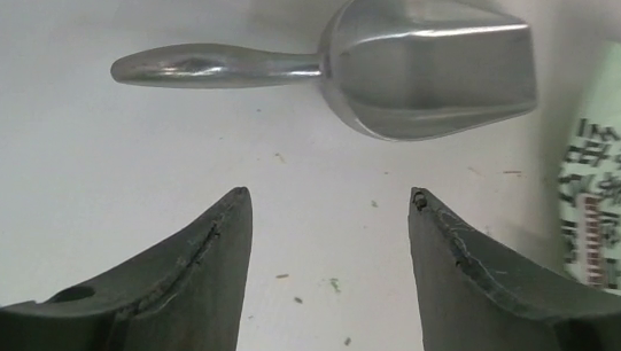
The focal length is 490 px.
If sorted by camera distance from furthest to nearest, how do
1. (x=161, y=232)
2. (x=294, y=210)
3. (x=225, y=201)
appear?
1. (x=294, y=210)
2. (x=161, y=232)
3. (x=225, y=201)

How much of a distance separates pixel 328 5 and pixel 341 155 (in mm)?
86

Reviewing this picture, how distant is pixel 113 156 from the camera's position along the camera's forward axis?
24.0 cm

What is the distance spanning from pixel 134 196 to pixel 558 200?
26.7 cm

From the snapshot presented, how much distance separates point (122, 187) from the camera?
242 millimetres

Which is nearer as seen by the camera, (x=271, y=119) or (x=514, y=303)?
(x=514, y=303)

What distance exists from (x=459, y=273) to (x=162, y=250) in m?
0.056

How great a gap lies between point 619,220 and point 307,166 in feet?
0.672

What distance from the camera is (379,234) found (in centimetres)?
28.6

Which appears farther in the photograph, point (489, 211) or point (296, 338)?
point (489, 211)

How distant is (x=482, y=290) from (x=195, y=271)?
0.157 feet

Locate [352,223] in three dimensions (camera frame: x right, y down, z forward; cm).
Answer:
(2.4, 2.7, 28.0)

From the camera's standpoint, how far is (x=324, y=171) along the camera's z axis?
0.275 meters

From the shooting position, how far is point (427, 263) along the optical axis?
11.3 cm

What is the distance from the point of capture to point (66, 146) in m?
0.233

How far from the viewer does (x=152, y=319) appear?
0.068 metres

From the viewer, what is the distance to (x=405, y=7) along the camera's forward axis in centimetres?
26.3

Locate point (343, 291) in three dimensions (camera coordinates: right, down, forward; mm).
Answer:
(19, 64, 278)

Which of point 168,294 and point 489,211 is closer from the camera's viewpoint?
point 168,294

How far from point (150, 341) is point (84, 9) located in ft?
0.702

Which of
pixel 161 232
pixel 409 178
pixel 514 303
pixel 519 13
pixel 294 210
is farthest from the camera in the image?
pixel 519 13

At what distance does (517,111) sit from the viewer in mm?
281

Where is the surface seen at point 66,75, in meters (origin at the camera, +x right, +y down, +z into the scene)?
(-0.114, -0.047, 0.233)
